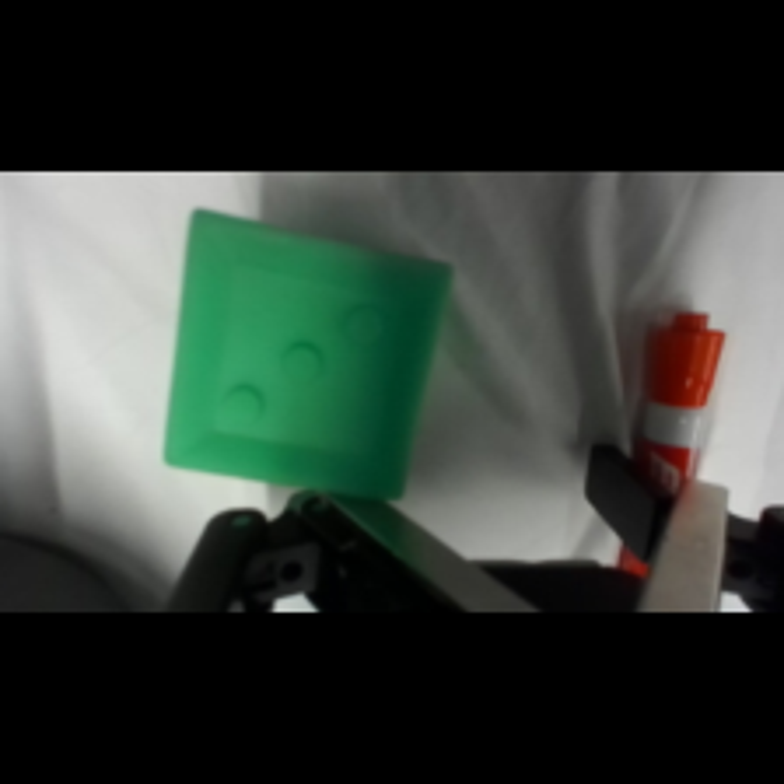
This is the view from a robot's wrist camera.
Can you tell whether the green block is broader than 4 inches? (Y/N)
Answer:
N
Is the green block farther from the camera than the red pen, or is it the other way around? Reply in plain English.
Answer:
Comparing how far the green block and the red pen are from the camera, the farther is the red pen.
